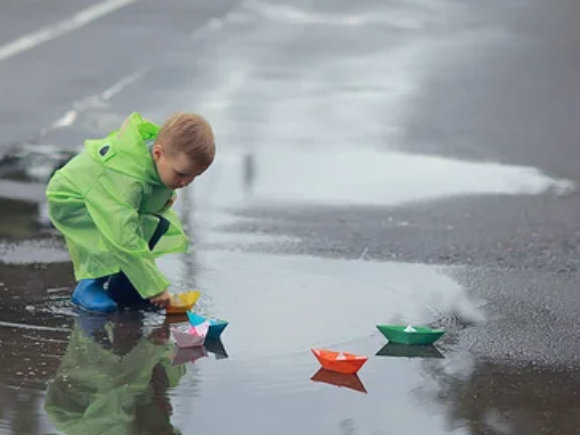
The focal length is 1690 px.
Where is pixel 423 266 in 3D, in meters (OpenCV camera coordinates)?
(0.61, 0.23, 7.77)

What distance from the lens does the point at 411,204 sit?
9143 millimetres

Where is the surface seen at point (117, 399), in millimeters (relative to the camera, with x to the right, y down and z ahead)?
(-577, 607, 5655)

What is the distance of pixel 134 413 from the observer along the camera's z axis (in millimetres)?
5503

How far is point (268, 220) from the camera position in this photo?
28.4ft

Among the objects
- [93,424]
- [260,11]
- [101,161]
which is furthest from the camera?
[260,11]

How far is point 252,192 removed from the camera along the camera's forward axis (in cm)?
939

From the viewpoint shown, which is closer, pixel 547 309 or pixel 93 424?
pixel 93 424

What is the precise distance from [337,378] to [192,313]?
75 cm

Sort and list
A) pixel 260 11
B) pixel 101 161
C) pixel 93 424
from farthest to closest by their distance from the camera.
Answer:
pixel 260 11, pixel 101 161, pixel 93 424

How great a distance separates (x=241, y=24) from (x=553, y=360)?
37.9ft

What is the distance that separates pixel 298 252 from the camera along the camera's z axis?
7.99 metres

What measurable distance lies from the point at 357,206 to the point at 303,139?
6.96ft

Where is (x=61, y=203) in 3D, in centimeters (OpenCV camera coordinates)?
(-93, -6, 687)

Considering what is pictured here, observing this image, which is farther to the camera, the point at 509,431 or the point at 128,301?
the point at 128,301

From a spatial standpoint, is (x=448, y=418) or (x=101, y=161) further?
(x=101, y=161)

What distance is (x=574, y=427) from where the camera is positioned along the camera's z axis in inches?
214

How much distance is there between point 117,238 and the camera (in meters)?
6.71

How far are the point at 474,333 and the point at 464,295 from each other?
0.66 metres

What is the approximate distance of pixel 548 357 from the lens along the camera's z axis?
246 inches

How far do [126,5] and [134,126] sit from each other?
39.7 ft

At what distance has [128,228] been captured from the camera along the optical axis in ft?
22.1

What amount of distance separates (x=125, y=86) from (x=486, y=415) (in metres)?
7.96
